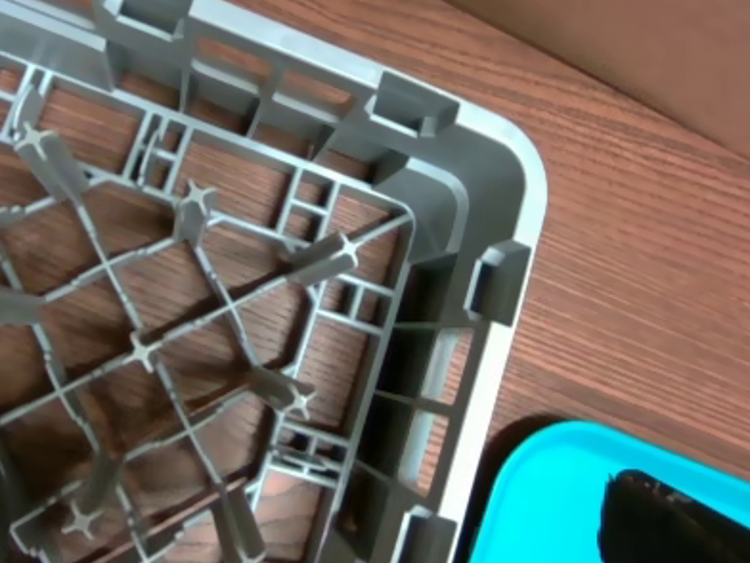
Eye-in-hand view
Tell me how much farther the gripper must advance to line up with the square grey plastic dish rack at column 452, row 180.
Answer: Roughly 6.9 inches
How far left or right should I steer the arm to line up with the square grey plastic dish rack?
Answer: Right: 2.3 inches
